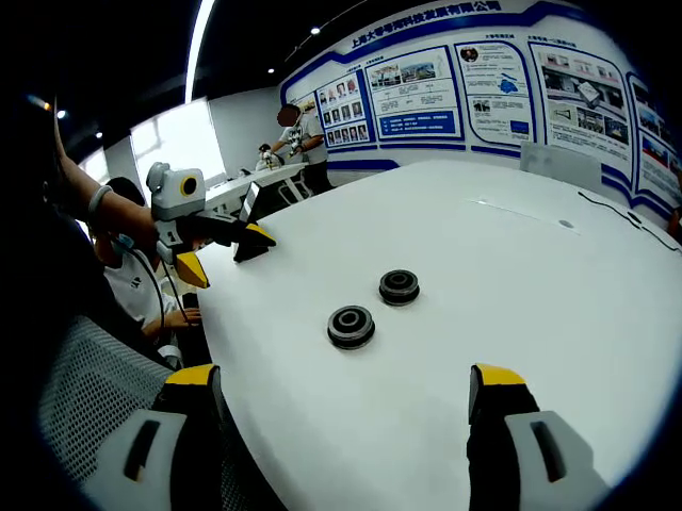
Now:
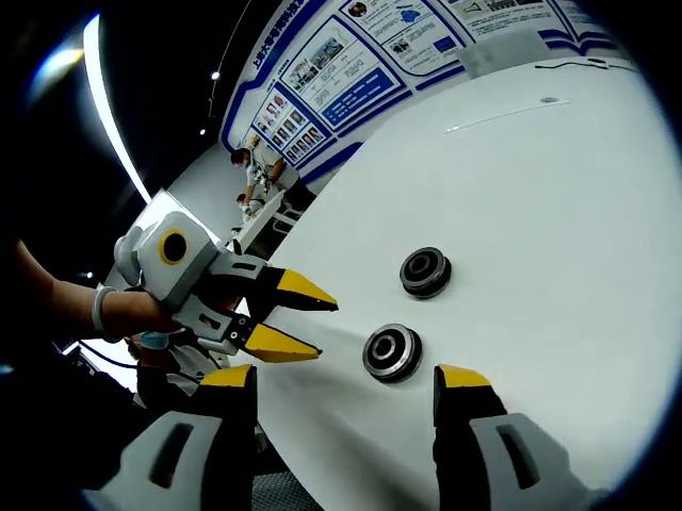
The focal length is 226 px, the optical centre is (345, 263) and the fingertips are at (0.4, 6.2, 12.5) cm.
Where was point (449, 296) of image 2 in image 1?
[411, 310]
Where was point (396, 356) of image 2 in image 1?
[354, 328]
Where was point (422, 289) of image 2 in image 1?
[391, 295]
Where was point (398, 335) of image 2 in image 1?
[362, 316]
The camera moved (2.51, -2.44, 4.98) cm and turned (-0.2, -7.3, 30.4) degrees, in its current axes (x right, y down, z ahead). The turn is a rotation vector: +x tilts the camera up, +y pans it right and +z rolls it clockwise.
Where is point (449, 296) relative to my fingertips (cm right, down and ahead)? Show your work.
Match in image 1: (411, 310)
Lens distortion: small
With the camera's turn undone = (411, 310) rotated by (0.2, 7.3, -30.4) degrees = (458, 262)
Shift in y = 262 − 296 = -34 px
Pixels from centre = 262 − 263 = -1 px
Depth = (focal length × move down − pixels from centre × move ahead) / shift = (226 × (-2.44) − (-1) × 4.98) / (-34) = (-551.44 − (-4.98)) / (-34) = -546.46 / (-34) = 16.1 cm
Right of the camera ≈ 8.0 cm
Down from the camera ≈ 2.6 cm
Offset = (right, down, depth) − fingertips = (8.0, 2.6, 16.1) − (0.4, 6.2, 12.5) = (7.6, -3.6, 3.6) cm
Between the fingers? no
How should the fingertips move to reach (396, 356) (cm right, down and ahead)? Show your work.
Match in image 1: (354, 328)
Lens distortion: too large to triangulate
Depth by eye ≈ 13.9 cm
Right of the camera ≈ 3.4 cm
Down from the camera ≈ 6.2 cm
Offset = (right, down, depth) − fingertips = (3.4, 6.2, 13.9) − (0.4, 6.2, 12.5) = (3.0, 0.0, 1.4) cm
Between the fingers? maybe
